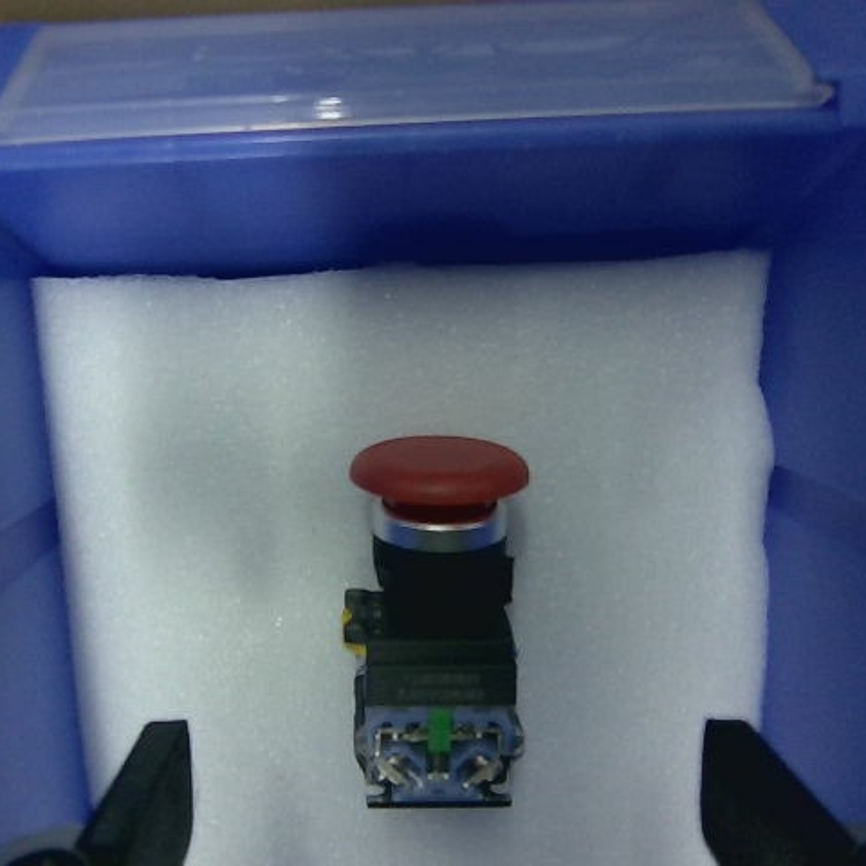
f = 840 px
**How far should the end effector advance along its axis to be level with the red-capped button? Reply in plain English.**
Approximately 1.6 centimeters.

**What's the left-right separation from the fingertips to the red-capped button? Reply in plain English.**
Just about 0.7 centimeters to the left.

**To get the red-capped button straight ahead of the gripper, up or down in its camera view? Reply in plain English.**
Move up in the image.

